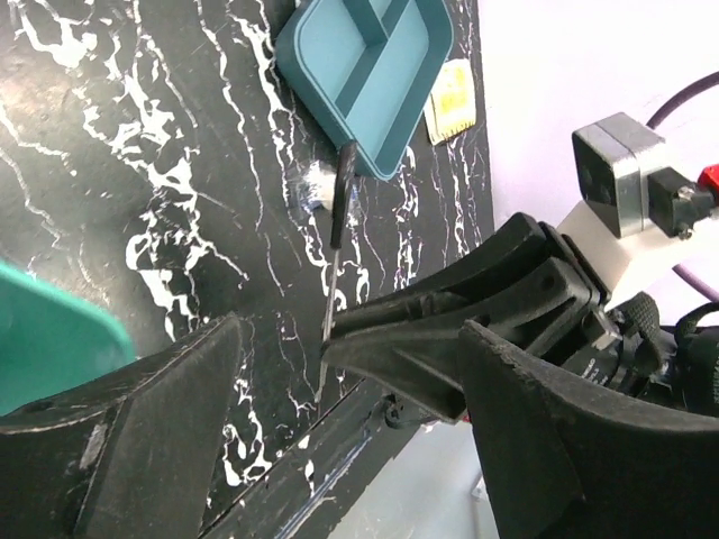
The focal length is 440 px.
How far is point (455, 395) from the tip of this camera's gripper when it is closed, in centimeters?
10.5

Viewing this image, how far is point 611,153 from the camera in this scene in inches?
6.87

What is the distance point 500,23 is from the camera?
0.603 metres

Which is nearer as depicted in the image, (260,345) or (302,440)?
(260,345)

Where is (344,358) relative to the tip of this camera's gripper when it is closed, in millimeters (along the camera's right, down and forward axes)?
(-2, 24, 72)

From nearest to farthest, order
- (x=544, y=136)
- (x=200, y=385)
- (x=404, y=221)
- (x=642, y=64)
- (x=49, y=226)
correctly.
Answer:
(x=200, y=385) < (x=49, y=226) < (x=404, y=221) < (x=642, y=64) < (x=544, y=136)

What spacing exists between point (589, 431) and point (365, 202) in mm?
371

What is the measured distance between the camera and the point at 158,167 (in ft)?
0.862

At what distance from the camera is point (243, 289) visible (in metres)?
0.321

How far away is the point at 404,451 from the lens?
1.756 feet

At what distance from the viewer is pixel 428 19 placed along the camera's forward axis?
1.536ft

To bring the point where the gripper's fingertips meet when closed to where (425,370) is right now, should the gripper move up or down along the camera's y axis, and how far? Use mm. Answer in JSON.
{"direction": "down", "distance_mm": 30}

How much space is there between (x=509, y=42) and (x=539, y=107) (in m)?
0.099

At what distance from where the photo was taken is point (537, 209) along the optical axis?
683 millimetres

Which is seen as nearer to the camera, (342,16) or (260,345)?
(260,345)

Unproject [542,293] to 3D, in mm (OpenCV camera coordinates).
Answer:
(81, 9, 187)

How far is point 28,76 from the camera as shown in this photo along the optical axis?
8.22 inches

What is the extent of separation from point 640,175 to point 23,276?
0.211 m

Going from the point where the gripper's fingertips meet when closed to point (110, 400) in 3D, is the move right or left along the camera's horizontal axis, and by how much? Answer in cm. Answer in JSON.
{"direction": "left", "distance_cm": 4.2}

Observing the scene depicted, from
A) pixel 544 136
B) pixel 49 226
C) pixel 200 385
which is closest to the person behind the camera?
pixel 200 385

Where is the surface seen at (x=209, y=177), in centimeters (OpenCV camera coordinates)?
(-9.4, -6.3, 29.1)

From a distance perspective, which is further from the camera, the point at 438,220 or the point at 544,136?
the point at 544,136

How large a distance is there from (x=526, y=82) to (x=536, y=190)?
15.7cm

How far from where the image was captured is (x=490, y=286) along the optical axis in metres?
0.222

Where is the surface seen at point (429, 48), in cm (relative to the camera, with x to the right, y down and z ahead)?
(8.6, -24.6, 48.1)

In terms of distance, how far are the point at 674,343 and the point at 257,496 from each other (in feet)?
1.027

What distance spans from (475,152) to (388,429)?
384mm
